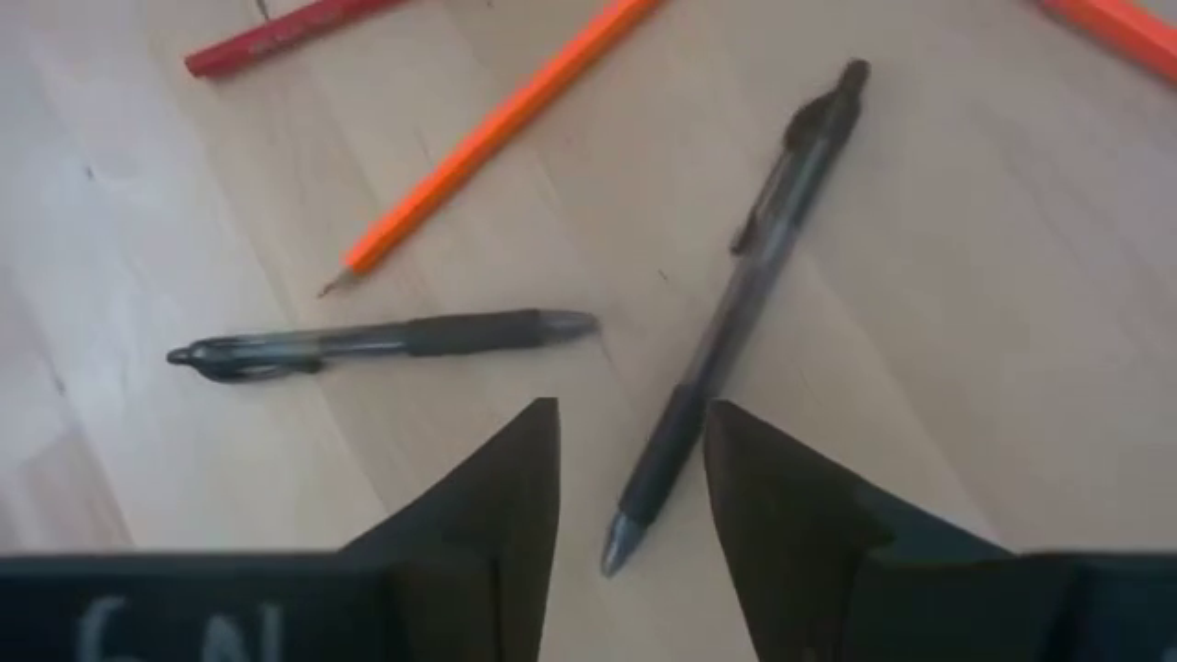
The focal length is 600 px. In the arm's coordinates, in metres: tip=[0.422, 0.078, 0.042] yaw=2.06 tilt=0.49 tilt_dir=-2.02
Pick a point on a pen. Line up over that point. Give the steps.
Pen: pixel (738, 302)
Going straight down, the gripper lands at: (683, 408)
Offset right in the picture ≈ 0.014 m
Offset up in the picture ≈ 0.026 m
Picture right, in the arm's axes = (cos(yaw), sin(yaw)) = (cos(2.06), sin(2.06)) = (-0.470, 0.883)
Picture up, in the arm's axes = (-sin(yaw), cos(yaw)) = (-0.883, -0.470)
Move = offset right · picture right + offset up · picture up = 0.014 · (-0.470, 0.883) + 0.026 · (-0.883, -0.470) = (-0.030, 0.000) m
Target = tip + move = (0.422, 0.078) + (-0.030, 0.000) = (0.392, 0.078) m
Distance to move = √((-0.030)² + 0.000²) = 0.030 m
Already lined up (within 0.02 m)? 0.030 ≥ 0.02, so no
